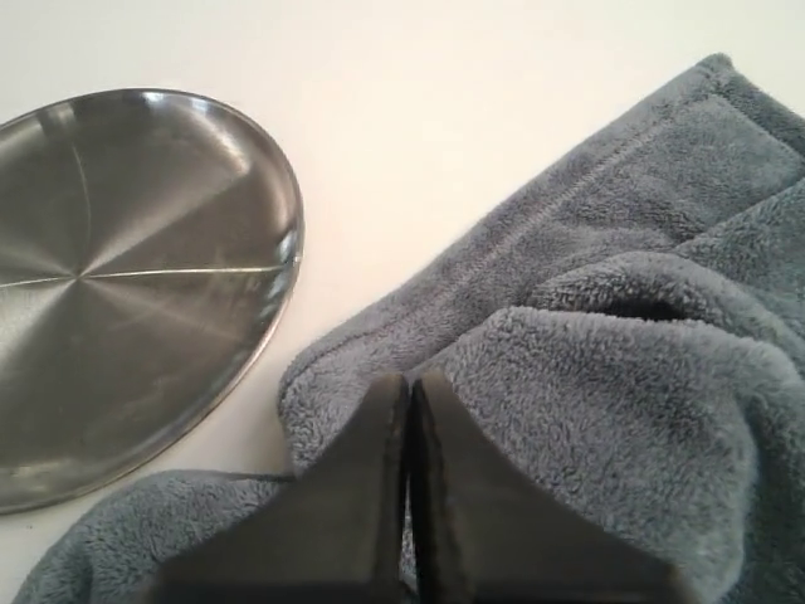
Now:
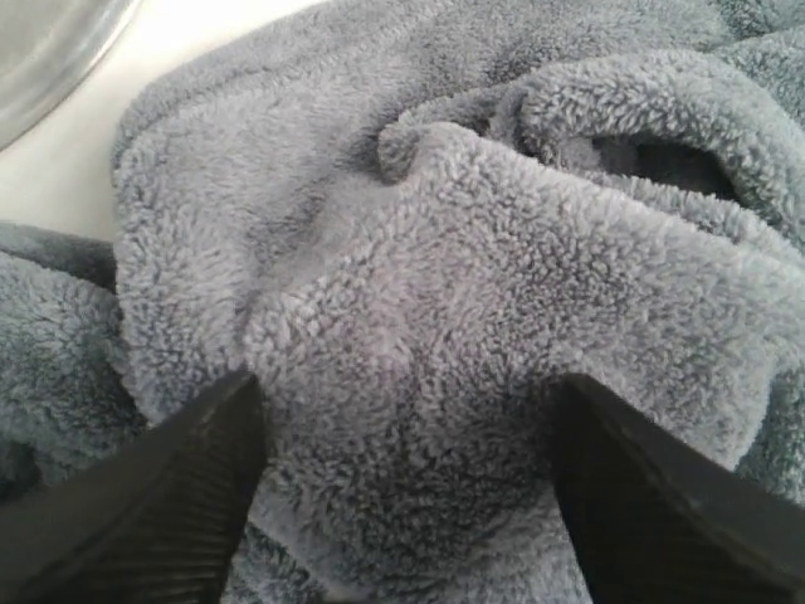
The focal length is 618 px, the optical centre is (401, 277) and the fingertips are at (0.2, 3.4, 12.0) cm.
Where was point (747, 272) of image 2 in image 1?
[687, 338]
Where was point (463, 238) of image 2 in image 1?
[509, 357]
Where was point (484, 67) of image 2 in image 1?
[511, 300]
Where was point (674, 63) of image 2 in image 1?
[624, 259]
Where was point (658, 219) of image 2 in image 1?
[625, 321]
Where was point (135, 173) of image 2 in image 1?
[297, 395]
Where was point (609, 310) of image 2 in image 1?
[613, 383]
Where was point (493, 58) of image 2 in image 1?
[515, 294]
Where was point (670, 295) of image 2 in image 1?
[643, 364]
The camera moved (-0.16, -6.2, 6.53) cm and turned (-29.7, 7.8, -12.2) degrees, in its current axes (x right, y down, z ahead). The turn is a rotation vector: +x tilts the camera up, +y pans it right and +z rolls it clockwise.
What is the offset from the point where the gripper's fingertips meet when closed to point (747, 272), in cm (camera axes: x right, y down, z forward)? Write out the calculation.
In image 1: (687, 338)
Lens distortion: small
With the camera's turn undone = (687, 338) rotated by (29.7, -7.8, 12.2) degrees = (619, 63)
Disparity in y = 63 - 272 = -209 px
Pixels from centre = 63 - 277 = -214 px
Depth = (focal length × move down - pixels from centre × move ahead) / disparity = (618 × (-6.2) - (-214) × 6.53) / (-209) = (-3831.6 - (-1397.42)) / (-209) = -2434.18 / (-209) = 11.6 cm
Right of the camera = (x - centre x) × depth / focal length = (747 - 401) × 11.6 / 618 = 6.5 cm
Down from the camera = (y - centre y) × depth / focal length = (272 - 277) × 11.6 / 618 = -0.1 cm
From the fingertips = (right, down, depth) - fingertips = (6.5, -0.1, 11.6) - (0.2, 3.4, 12.0) = (6.3, -3.5, -0.4) cm
Between the fingers? no
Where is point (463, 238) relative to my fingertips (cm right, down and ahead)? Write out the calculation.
In image 1: (509, 357)
Lens distortion: small
With the camera's turn undone = (509, 357) rotated by (29.7, -7.8, 12.2) degrees = (442, 40)
Disparity in y = 40 - 238 = -198 px
Pixels from centre = 40 - 277 = -237 px
Depth = (focal length × move down - pixels from centre × move ahead) / disparity = (618 × (-6.2) - (-237) × 6.53) / (-198) = (-3831.6 - (-1547.61)) / (-198) = -2283.99 / (-198) = 11.5 cm
Right of the camera = (x - centre x) × depth / focal length = (463 - 401) × 11.5 / 618 = 1.2 cm
Down from the camera = (y - centre y) × depth / focal length = (238 - 277) × 11.5 / 618 = -0.7 cm
From the fingertips = (right, down, depth) - fingertips = (1.2, -0.7, 11.5) - (0.2, 3.4, 12.0) = (1.0, -4.1, -0.5) cm
Between the fingers? no
